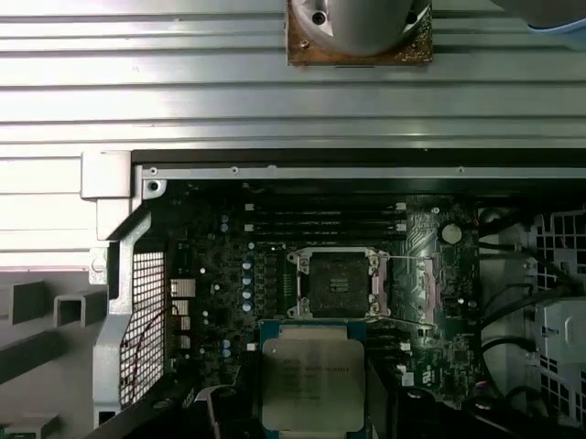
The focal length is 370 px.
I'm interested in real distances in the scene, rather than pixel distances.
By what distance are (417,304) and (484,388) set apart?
0.344 feet

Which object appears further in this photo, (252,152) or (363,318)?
(363,318)

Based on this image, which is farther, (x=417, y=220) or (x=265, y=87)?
(x=265, y=87)

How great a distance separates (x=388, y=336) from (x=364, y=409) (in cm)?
22.4

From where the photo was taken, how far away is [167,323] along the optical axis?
333mm

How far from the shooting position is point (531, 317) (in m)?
0.378

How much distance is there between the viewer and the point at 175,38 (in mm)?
402

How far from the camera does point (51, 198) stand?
1.291 feet

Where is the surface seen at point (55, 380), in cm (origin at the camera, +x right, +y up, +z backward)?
(-24.7, -16.5, -37.6)

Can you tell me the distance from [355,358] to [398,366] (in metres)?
0.224

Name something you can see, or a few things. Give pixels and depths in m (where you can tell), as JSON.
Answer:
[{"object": "cpu", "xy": [311, 374], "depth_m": 0.150}, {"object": "perforated case wall", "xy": [137, 311]}, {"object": "socket", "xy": [333, 284], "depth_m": 0.363}]

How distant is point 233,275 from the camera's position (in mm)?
365

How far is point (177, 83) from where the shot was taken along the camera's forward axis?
39.9 centimetres

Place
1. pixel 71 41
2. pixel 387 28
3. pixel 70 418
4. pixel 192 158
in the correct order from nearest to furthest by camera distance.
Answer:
pixel 192 158
pixel 387 28
pixel 70 418
pixel 71 41

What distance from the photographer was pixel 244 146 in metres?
0.394

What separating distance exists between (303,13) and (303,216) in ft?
0.687

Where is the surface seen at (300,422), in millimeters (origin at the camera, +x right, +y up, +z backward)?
(4, -82, -149)

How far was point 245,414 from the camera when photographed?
0.328 ft
